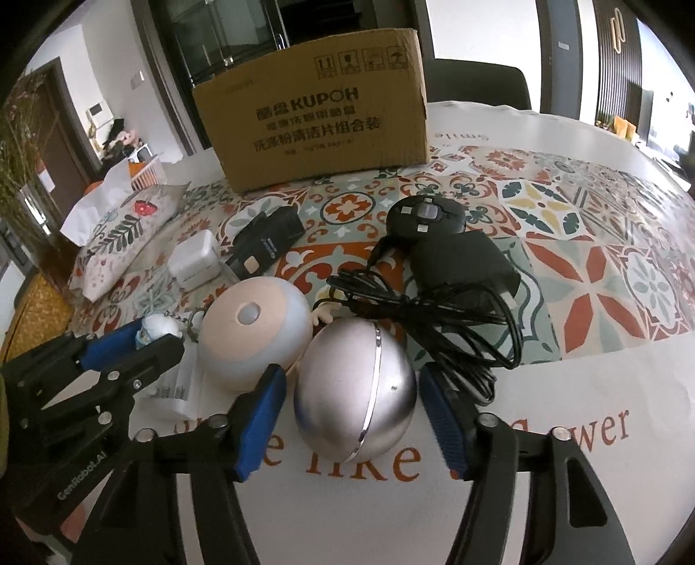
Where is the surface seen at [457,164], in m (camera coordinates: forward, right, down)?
(0.254, 0.118, -0.150)

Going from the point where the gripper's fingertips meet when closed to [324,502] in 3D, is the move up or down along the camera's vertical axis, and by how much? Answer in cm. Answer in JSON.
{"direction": "down", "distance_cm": 5.8}

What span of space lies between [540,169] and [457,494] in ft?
1.095

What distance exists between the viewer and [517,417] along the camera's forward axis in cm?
10.3

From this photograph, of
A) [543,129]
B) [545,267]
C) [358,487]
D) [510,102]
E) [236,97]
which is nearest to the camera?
[358,487]

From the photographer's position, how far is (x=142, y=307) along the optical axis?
21.0cm

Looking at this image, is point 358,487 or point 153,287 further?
point 153,287

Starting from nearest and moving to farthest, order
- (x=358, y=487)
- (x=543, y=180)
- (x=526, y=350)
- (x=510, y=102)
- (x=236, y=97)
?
(x=358, y=487)
(x=526, y=350)
(x=236, y=97)
(x=543, y=180)
(x=510, y=102)

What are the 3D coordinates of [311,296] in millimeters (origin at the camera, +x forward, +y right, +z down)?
(174, -26, -2)

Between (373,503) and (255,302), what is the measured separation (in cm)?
11.5

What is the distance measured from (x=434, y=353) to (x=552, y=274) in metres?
0.117

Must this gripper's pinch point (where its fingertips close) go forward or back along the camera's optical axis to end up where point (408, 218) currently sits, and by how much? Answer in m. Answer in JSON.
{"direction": "forward", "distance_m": 0.036}

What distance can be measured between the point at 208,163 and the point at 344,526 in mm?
629

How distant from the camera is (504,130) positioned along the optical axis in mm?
321

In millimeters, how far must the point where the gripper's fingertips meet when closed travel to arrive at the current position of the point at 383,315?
33

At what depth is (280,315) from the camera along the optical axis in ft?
0.430

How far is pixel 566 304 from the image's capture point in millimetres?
132

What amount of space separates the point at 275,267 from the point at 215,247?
64 millimetres

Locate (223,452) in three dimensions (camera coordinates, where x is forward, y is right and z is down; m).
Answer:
(0.061, -0.036, 0.044)

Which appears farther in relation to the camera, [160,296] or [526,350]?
[160,296]

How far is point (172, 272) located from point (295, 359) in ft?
0.461

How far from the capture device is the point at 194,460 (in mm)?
54

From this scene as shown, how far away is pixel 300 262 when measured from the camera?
19.6 centimetres

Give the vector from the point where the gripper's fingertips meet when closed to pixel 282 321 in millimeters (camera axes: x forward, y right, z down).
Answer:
(1, -35, -26)

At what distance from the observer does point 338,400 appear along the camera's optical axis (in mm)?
91

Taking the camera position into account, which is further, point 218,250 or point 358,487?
point 218,250

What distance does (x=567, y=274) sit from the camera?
0.144 metres
